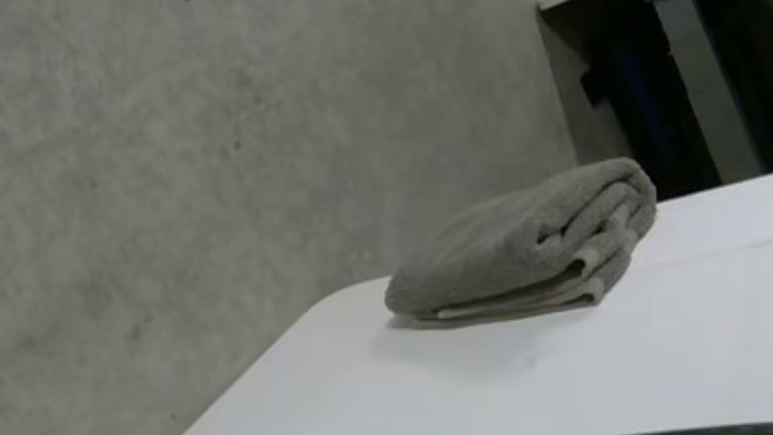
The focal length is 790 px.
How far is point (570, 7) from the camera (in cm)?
195.7
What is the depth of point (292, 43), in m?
1.051
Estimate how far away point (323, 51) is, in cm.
109.9
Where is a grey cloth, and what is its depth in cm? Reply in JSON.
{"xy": [550, 246], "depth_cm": 61.6}
